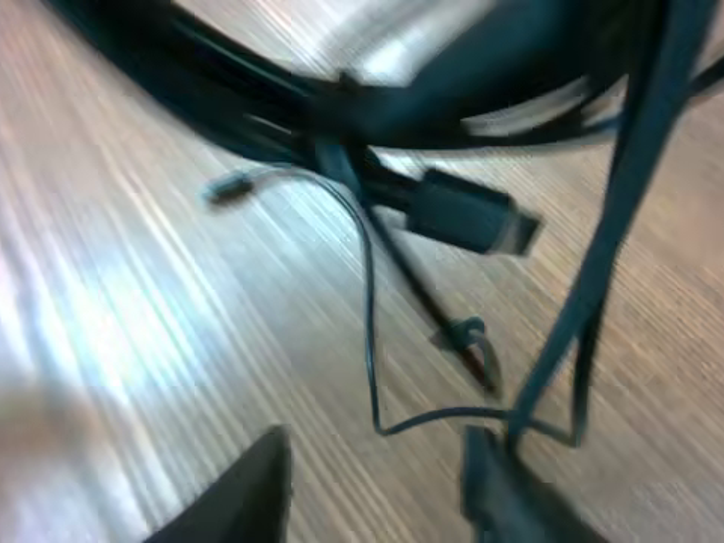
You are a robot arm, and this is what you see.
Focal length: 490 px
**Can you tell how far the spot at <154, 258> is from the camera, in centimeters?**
31.3 cm.

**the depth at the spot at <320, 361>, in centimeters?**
26.6 cm.

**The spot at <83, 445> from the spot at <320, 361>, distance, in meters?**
0.154 m.

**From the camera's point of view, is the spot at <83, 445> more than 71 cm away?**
No.

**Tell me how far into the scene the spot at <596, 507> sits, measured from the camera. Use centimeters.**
21.3 cm.

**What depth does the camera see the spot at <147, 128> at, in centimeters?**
34.2 cm.

